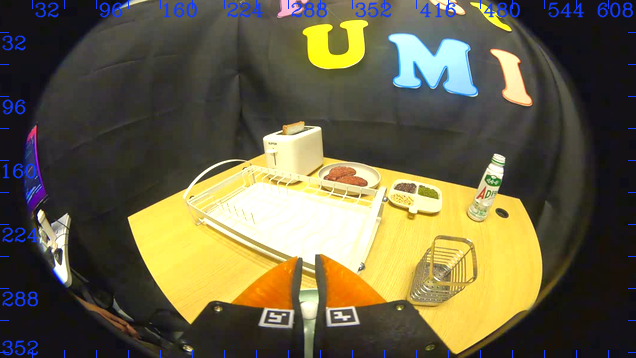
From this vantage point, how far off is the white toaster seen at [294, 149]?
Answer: 54.7 centimeters
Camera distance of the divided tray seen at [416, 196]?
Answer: 49.1 centimeters
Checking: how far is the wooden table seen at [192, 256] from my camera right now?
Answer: 29.3 centimeters
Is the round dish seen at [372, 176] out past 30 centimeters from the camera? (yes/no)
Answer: Yes
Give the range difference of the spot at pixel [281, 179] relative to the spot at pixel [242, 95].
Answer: -32.1 centimeters
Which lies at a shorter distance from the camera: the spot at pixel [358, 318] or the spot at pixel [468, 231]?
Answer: The spot at pixel [358, 318]
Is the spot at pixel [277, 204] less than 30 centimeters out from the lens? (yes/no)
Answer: No
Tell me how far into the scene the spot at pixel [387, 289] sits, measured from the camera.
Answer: 24.2 centimeters
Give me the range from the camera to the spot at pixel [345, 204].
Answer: 47.8 centimeters
